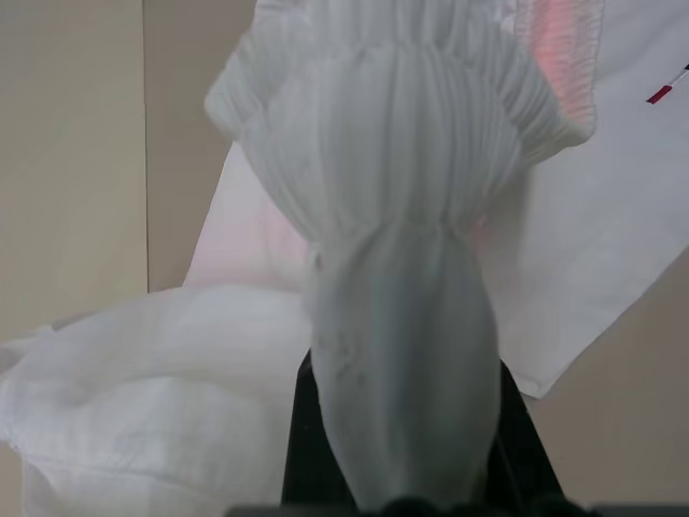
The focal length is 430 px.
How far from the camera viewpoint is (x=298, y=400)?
0.249ft

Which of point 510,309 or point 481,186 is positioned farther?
point 510,309

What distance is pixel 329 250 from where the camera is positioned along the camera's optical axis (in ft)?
0.257

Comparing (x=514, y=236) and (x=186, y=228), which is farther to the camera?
(x=186, y=228)

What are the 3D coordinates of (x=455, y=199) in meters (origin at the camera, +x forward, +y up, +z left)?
(0.079, 0.011, -0.021)

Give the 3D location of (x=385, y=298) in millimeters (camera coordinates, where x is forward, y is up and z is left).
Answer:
(71, -7, -7)

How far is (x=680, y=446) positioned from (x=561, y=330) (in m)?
0.051

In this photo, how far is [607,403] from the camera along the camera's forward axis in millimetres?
153

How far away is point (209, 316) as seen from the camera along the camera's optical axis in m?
0.182

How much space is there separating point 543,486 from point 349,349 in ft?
0.119

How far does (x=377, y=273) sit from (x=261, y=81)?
47 millimetres

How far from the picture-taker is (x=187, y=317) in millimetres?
181

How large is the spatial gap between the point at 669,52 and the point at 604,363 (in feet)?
0.464

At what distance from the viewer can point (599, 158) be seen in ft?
0.609

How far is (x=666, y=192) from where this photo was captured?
0.172 meters

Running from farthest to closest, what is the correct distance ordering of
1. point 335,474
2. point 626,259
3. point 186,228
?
point 186,228 → point 626,259 → point 335,474

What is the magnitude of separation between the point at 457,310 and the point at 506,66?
0.047 meters

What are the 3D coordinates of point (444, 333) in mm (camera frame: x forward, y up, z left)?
(73, -13, -17)

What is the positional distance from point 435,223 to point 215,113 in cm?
5.7

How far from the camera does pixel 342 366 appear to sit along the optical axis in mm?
72

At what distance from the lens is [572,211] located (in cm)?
18.2

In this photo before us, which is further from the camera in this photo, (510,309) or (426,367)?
(510,309)

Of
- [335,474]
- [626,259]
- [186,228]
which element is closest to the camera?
[335,474]
